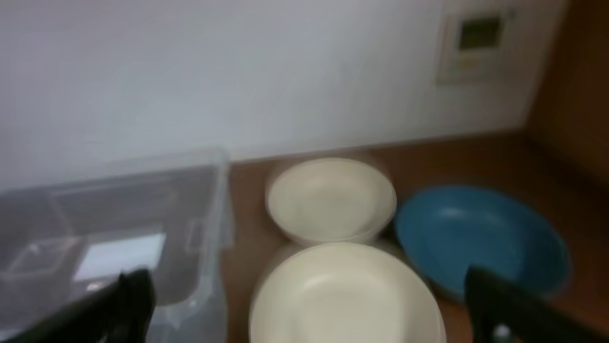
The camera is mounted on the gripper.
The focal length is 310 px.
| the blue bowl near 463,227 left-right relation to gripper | right |
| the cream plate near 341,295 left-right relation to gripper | right |
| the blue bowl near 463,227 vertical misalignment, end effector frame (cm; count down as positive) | 20 |
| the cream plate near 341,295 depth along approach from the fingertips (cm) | 22 |
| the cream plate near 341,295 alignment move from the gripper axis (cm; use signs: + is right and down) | 5, 24 |
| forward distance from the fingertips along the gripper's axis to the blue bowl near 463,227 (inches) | 12 |
